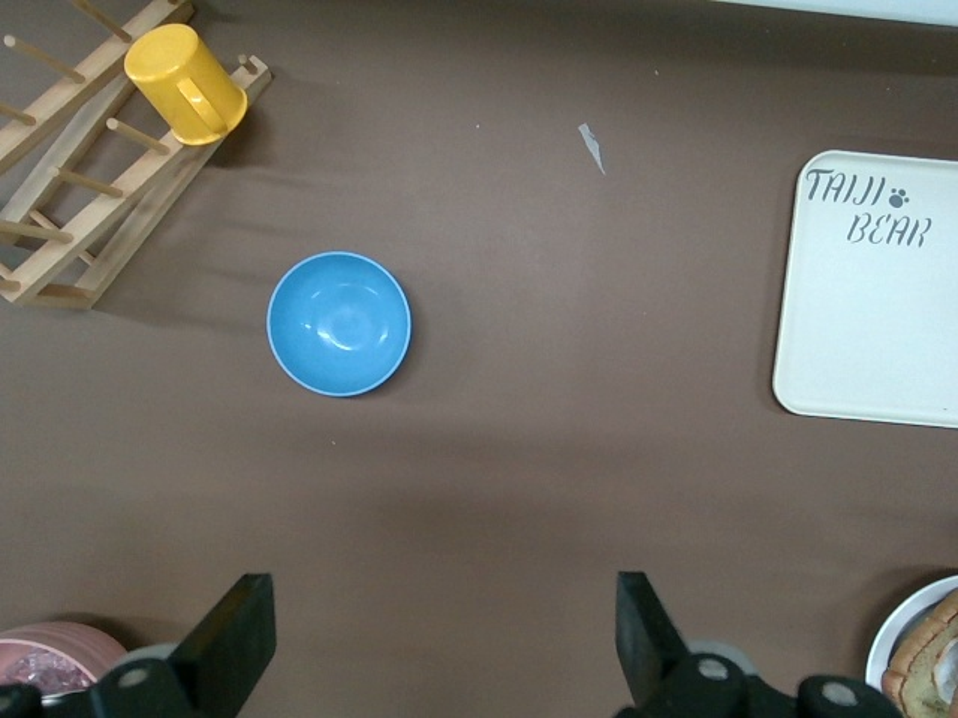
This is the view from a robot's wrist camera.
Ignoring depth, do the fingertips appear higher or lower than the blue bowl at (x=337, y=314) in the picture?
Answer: In the picture, the fingertips appear lower than the blue bowl at (x=337, y=314).
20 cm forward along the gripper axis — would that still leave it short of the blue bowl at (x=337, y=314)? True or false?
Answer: True
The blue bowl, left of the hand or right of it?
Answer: Left, as far as I can tell.
